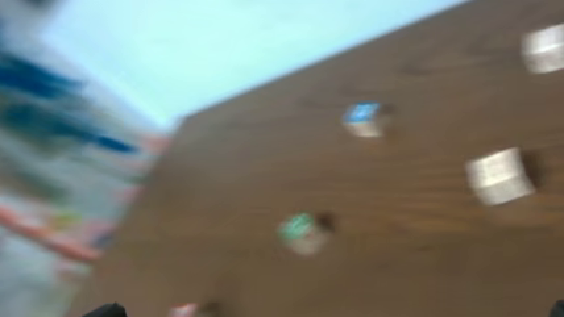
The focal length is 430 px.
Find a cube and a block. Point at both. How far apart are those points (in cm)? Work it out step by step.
Cube: pixel (550, 48), depth ≈ 38.2 cm
Block: pixel (365, 120), depth ≈ 50.1 cm
Difference in the image plane ≈ 16.4 cm
Depth difference = 50.1 - 38.2 = 11.9 cm
Straight-line distance = √(difference in the image plane² + depth difference²) = √(16.4² + 11.9²) = 20.3 cm
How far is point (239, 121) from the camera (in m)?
0.750
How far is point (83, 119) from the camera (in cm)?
97.2
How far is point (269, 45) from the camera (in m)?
0.754
